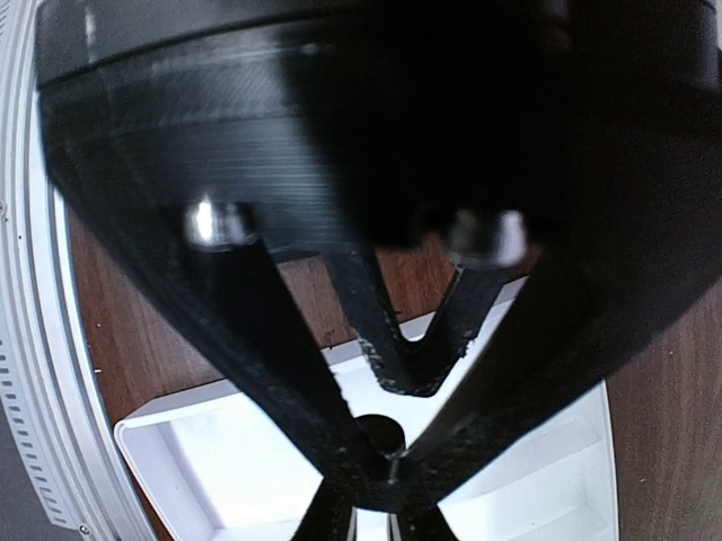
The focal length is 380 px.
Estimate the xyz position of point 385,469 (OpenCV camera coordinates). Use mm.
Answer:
(3, 35, 60)

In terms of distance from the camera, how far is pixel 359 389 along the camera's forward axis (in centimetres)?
20.9

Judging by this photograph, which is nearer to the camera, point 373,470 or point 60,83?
point 60,83

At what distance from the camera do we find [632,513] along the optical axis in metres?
0.218

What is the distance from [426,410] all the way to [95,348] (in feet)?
0.723

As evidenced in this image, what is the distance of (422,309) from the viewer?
0.689 feet

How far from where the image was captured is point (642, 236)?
0.088 ft

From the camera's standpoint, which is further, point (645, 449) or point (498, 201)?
point (645, 449)

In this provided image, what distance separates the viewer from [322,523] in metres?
0.061

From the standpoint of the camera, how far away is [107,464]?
0.701 ft

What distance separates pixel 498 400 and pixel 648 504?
33.8cm

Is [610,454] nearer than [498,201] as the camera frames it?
No

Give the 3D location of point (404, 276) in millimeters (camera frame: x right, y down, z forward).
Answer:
(21, 5, 209)

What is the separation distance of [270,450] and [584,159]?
23.3 cm

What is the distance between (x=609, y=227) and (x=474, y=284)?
0.054 m

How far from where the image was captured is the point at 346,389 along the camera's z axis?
0.687 ft

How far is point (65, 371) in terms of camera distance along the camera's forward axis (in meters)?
0.210

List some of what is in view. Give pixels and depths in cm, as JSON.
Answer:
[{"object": "white compartmented tray", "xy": [203, 473], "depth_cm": 21.1}]
